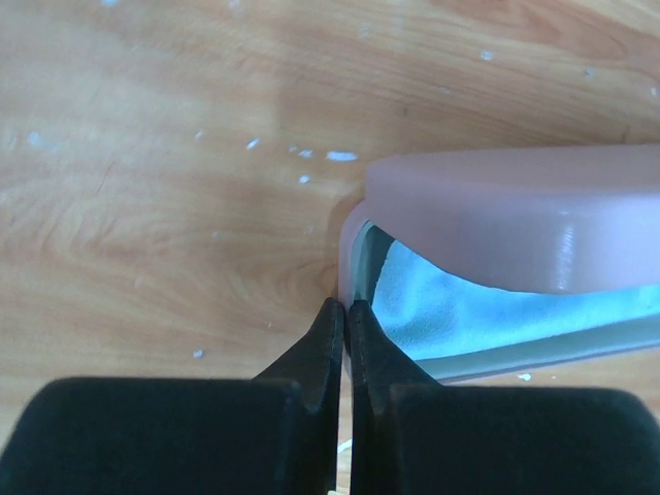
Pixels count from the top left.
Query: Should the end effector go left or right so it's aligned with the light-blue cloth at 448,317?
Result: I'm going with right.
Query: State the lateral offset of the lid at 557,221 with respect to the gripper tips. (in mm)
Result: Something like 37 millimeters to the right.
